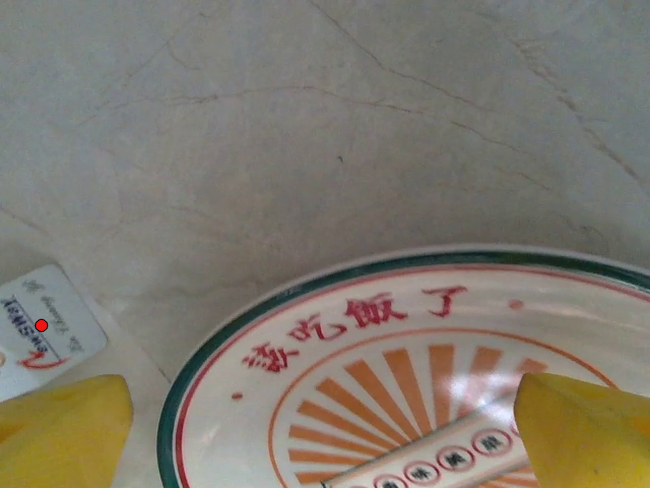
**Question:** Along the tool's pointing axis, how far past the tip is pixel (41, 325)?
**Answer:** 27 millimeters

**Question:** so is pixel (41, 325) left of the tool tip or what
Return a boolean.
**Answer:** True

